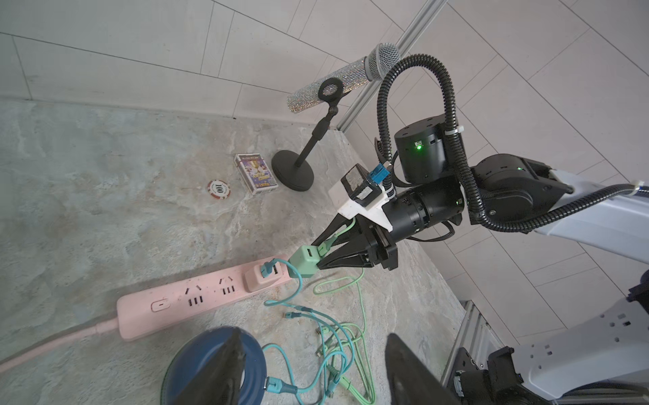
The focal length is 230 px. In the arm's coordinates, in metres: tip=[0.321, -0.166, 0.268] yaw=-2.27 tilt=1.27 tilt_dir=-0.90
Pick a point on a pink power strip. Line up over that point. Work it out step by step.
Pink power strip: pixel (149, 309)
Where the gripper would land: (196, 398)
Offset right in the picture ≈ -0.077 m
Offset up in the picture ≈ 0.070 m
Picture right, in the arm's axes = (cos(yaw), sin(yaw)) = (cos(-2.27), sin(-2.27)) = (-0.644, -0.765)
Picture up, in the arm's axes = (-sin(yaw), cos(yaw)) = (0.765, -0.644)
Move = offset right × picture right + offset up × picture up = -0.077 × (-0.644, -0.765) + 0.070 × (0.765, -0.644) = (0.103, 0.014) m
New position = tip + move = (0.321, -0.166) + (0.103, 0.014) = (0.424, -0.152) m
Length of the move = √(0.103² + 0.014²) = 0.104 m
Lined up before the move (within 0.02 m)? 0.104 ≥ 0.02, so no
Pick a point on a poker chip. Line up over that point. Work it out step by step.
Poker chip: pixel (217, 187)
Where the gripper would land: (196, 398)
Offset right in the picture ≈ -0.060 m (as if seen from straight overhead; perspective puts the point's pixel right of the landing spot)
Offset up in the picture ≈ 0.284 m
Picture right, in the arm's axes = (cos(yaw), sin(yaw)) = (cos(-2.27), sin(-2.27)) = (-0.644, -0.765)
Picture up, in the arm's axes = (-sin(yaw), cos(yaw)) = (0.765, -0.644)
Move = offset right × picture right + offset up × picture up = -0.060 × (-0.644, -0.765) + 0.284 × (0.765, -0.644) = (0.256, -0.137) m
New position = tip + move = (0.321, -0.166) + (0.256, -0.137) = (0.577, -0.303) m
Length of the move = √(0.256² + (-0.137)²) = 0.290 m
Lined up before the move (within 0.02 m)? 0.290 ≥ 0.02, so no
